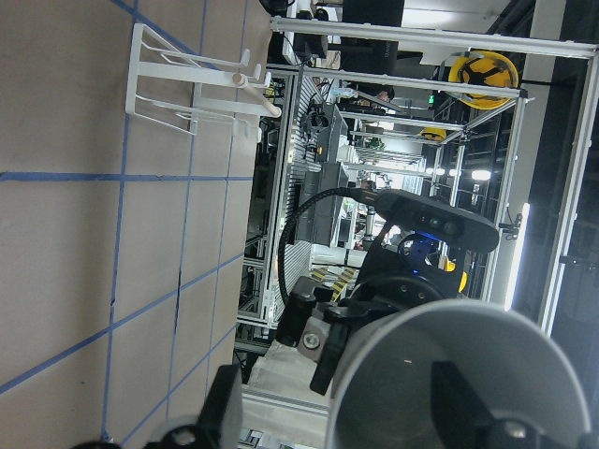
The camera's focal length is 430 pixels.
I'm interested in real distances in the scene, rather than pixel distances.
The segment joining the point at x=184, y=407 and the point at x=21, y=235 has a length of 73.1 centimetres.
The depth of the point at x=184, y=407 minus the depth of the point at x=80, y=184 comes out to 50.3 centimetres.
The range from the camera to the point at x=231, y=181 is 115.7 centimetres.
